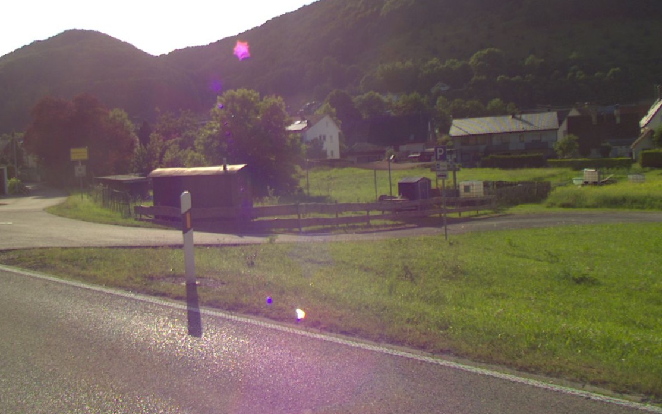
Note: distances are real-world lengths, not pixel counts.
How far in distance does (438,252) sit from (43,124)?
5386cm

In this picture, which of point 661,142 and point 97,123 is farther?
point 661,142

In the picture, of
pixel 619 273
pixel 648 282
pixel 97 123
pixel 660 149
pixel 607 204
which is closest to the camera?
pixel 648 282

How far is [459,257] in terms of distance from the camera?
12.7m

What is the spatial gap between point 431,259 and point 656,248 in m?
7.22

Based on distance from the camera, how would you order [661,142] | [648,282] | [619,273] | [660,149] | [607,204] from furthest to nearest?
1. [661,142]
2. [660,149]
3. [607,204]
4. [619,273]
5. [648,282]

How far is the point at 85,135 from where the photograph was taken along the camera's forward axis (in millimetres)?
55700

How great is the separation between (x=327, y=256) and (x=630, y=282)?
5.00m

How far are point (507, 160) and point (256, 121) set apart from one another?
41068 millimetres

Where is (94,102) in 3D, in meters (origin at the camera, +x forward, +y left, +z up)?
(58.04, 24.52, 10.46)

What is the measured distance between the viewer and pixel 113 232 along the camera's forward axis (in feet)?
49.7

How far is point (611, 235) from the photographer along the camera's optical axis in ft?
64.9

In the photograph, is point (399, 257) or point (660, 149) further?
point (660, 149)

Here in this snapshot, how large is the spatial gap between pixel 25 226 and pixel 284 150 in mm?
32630

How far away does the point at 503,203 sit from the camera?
3927 cm

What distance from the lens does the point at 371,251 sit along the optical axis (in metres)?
12.9

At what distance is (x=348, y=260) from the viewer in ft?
38.4

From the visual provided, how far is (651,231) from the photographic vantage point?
2087 cm

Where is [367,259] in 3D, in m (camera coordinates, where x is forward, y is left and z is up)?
(11.83, -0.66, -0.97)

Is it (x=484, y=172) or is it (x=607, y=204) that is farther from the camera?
(x=484, y=172)

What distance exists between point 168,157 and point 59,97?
1407cm

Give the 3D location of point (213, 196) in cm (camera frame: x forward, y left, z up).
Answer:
(2024, 410, 35)

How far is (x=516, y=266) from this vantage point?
38.6ft
